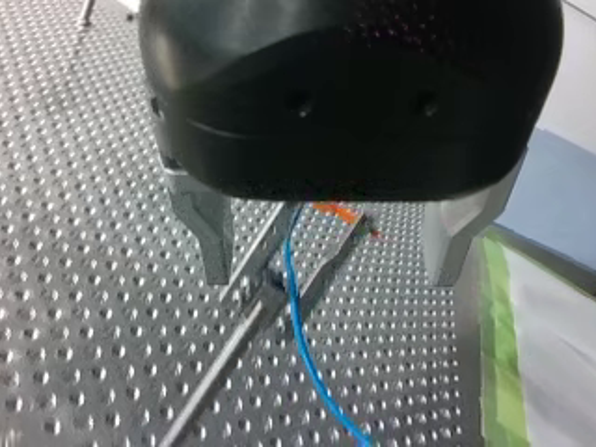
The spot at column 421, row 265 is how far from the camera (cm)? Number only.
60.1
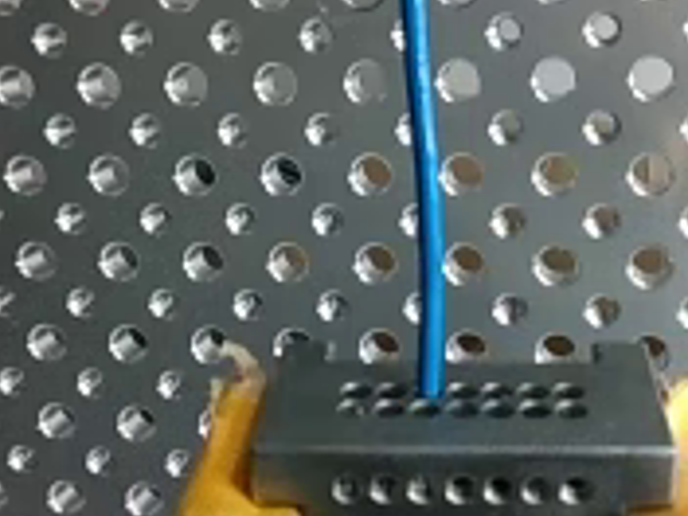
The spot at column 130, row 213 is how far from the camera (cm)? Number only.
27.2
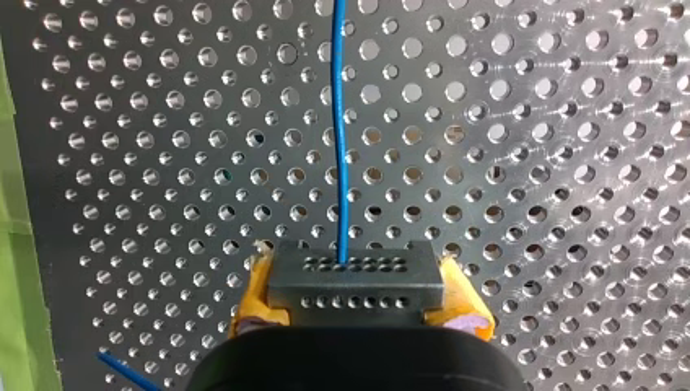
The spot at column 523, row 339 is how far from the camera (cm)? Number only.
26.3
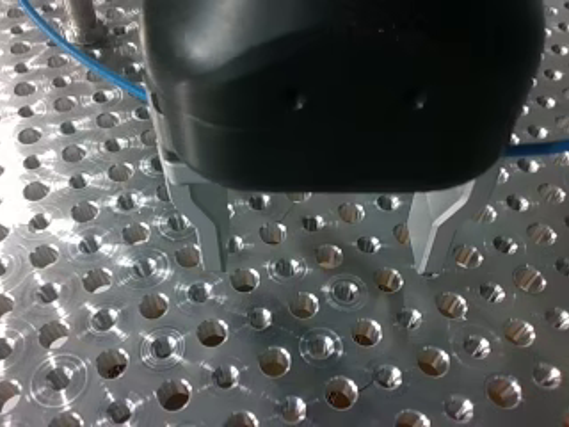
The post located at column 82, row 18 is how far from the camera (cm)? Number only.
23.0
